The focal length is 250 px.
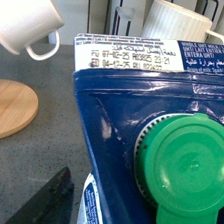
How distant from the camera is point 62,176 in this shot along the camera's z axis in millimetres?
88

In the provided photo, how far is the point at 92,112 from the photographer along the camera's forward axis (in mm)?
73

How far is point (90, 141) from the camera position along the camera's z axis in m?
0.069

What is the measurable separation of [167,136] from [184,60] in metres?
0.034

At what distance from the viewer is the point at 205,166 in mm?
68

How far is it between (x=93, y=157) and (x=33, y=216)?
0.96 inches

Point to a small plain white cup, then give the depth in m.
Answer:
(18, 11), 0.254 m

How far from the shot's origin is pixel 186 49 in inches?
3.64

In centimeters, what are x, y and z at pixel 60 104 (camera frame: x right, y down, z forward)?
(-7.7, -1.0, 38.3)

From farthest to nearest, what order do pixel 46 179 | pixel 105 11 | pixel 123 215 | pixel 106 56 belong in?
pixel 105 11 > pixel 46 179 > pixel 106 56 > pixel 123 215

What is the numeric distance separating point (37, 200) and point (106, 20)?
0.395 m

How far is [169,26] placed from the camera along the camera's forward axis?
27.8cm

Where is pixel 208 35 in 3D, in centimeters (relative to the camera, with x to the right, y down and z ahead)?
(11.1, -8.9, 28.7)

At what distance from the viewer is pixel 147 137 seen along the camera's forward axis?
0.230ft

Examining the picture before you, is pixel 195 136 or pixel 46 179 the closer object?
pixel 195 136

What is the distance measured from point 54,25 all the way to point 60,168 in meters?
0.158

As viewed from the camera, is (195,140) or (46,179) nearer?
(195,140)

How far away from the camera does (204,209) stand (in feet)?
0.213
